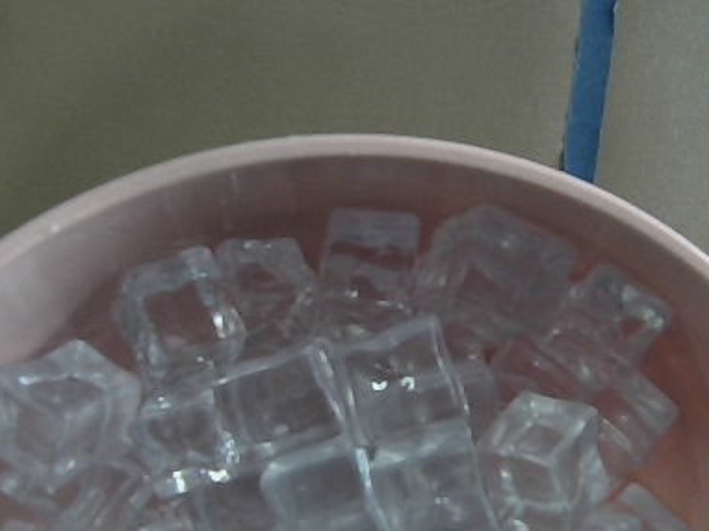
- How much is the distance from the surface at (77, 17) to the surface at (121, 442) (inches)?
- Just about 4.6 in.
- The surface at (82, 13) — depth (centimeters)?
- It's roughly 23.6 cm from the lens.
